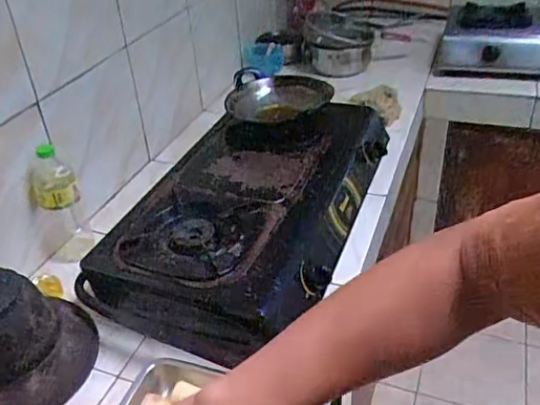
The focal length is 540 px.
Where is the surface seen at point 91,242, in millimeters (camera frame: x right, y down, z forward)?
(-350, 78, 1036)

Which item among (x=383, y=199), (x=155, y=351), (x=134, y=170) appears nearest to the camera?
(x=155, y=351)

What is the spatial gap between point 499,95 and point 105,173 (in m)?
1.146

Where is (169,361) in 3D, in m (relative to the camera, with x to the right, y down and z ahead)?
(-0.147, 0.233, 0.781)

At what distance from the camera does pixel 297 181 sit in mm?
1005

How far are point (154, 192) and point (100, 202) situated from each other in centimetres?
36.9

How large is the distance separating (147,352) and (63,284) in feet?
0.765

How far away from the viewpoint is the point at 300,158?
40.70 inches

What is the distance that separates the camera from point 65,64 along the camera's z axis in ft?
3.640

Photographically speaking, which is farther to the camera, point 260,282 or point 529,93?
point 529,93

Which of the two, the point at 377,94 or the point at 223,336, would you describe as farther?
the point at 377,94

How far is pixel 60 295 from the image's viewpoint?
3.070 ft

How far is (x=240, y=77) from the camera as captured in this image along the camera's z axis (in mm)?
1263

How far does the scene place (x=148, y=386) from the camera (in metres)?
0.768

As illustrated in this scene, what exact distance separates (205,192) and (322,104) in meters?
0.331

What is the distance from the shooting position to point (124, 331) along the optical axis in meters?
0.844

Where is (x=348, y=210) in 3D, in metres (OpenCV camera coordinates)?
(0.144, 0.015, 1.004)

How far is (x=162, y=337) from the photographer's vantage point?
823mm

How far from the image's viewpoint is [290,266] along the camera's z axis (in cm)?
86.1

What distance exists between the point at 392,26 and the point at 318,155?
3.552 feet

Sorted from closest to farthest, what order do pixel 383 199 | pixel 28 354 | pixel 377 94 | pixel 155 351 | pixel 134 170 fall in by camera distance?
pixel 28 354
pixel 155 351
pixel 383 199
pixel 134 170
pixel 377 94

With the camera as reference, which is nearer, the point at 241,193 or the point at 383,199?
the point at 241,193

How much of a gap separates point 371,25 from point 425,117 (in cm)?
51.5
